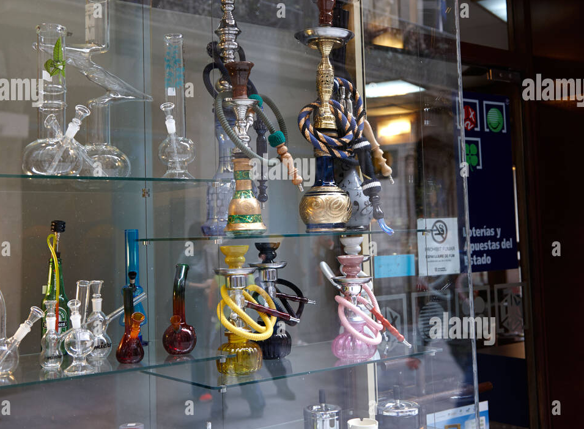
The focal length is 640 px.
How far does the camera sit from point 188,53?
2040 mm

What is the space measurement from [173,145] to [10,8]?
60cm

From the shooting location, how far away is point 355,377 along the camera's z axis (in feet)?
7.40

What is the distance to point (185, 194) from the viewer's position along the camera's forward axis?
1.99 meters

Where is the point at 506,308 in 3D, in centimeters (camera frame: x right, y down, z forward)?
(111, 49, 338)

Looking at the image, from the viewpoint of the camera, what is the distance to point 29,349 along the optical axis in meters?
1.74

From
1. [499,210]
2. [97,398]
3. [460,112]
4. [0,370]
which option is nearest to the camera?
[0,370]

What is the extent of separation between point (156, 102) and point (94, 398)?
903 mm

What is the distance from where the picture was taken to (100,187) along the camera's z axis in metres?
1.87

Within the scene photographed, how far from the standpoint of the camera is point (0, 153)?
1766mm

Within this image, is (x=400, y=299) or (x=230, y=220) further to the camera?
(x=400, y=299)

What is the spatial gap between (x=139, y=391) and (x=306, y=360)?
520 mm

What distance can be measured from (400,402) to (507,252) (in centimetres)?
139

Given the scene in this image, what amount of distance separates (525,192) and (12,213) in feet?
8.51

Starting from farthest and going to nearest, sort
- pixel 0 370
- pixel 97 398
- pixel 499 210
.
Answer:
1. pixel 499 210
2. pixel 97 398
3. pixel 0 370

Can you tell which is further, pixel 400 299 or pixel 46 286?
pixel 400 299

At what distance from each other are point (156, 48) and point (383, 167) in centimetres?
86

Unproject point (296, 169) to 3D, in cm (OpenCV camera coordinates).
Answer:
(2, -15, 217)

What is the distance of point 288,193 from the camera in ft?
7.17

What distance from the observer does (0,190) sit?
1734 mm

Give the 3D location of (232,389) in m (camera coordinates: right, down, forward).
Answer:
(-0.19, 0.55, 2.02)

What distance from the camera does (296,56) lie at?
2.25m
